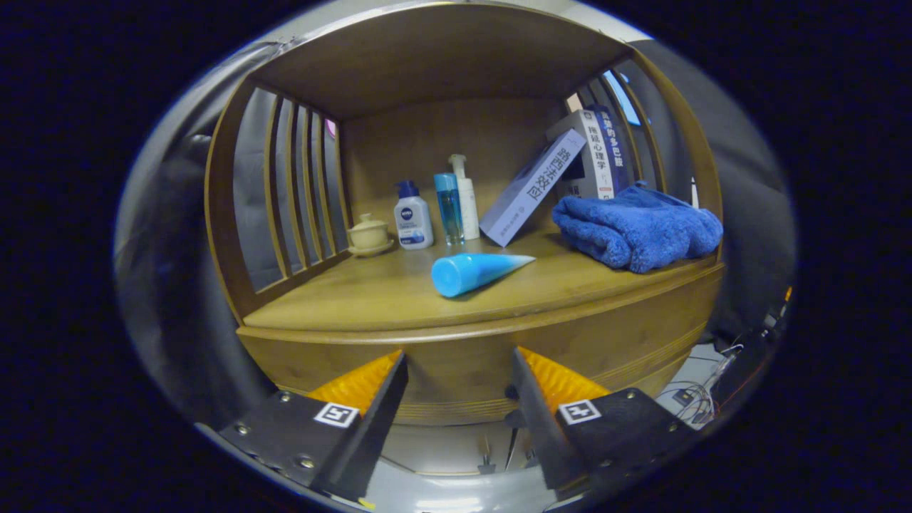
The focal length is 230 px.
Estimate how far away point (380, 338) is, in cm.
14.4
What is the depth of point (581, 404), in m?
0.065
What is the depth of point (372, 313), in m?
0.168
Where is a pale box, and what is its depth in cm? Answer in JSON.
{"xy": [531, 187], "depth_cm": 30.8}
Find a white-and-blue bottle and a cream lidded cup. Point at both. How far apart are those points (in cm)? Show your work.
White-and-blue bottle: at (412, 217), depth: about 38.4 cm
Cream lidded cup: at (369, 235), depth: about 38.4 cm
Offset across the image: about 8.5 cm
Depth offset = 38.4 - 38.4 = 0.0 cm
Total distance = sqrt(offset across the image^2 + depth offset^2) = sqrt(8.5^2 + 0.0^2) = 8.5 cm
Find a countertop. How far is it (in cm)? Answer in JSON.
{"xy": [342, 299], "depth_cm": 20.4}
